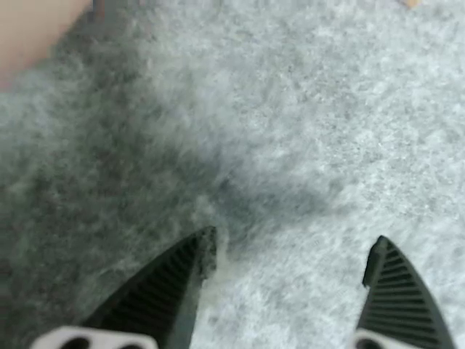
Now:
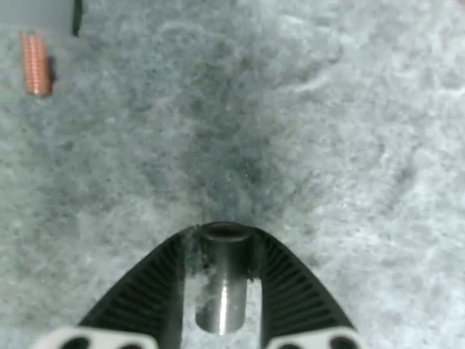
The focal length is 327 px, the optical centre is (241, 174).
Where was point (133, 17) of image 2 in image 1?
out of view
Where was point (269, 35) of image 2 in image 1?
out of view
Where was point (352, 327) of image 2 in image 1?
on the gripper
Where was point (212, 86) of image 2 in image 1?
out of view
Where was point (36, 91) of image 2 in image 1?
out of view
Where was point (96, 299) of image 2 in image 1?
out of view
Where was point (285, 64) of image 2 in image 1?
out of view
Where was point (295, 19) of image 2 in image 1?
out of view
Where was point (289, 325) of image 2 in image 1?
on the gripper
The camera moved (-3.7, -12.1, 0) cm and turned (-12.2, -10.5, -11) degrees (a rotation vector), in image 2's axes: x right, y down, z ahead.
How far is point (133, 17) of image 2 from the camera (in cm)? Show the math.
Match in image 1: out of view, so can't triangulate
Depth by eye ≈ 12.7 cm
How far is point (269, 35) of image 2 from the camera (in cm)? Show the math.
Match in image 1: out of view, so can't triangulate
Depth by eye ≈ 12.7 cm
